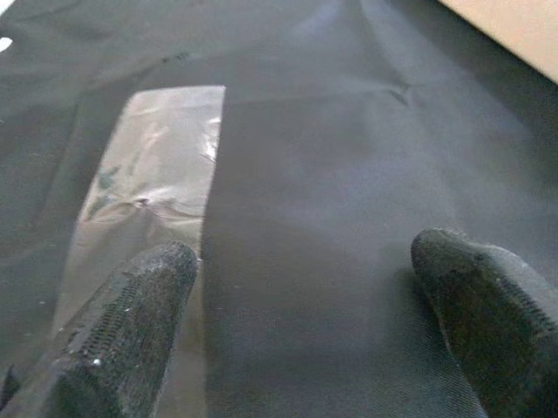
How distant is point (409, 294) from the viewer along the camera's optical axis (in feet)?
0.330

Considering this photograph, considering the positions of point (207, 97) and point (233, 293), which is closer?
point (233, 293)

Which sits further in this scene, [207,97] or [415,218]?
[207,97]

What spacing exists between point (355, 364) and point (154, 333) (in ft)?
0.169

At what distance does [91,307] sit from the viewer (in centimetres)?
6.5

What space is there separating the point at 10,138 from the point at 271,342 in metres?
0.164

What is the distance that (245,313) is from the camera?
102 millimetres

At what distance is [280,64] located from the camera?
17.4cm

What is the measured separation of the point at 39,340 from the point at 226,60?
0.486 ft

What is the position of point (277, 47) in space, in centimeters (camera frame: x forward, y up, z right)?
(18.3, 8.9, -0.2)

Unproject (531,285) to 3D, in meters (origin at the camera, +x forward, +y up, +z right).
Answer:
(0.063, -0.013, 0.045)

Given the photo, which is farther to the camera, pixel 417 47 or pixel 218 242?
pixel 417 47

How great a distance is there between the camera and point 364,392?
8.8 centimetres

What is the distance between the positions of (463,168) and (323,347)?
82 millimetres

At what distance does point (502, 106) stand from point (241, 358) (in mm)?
136

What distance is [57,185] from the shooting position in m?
0.141

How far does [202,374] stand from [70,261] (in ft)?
0.198

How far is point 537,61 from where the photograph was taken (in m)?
0.140

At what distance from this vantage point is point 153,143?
0.147 m

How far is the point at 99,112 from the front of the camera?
0.546 feet

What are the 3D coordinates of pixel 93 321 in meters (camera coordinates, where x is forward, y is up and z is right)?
(0.062, -0.019, -0.033)
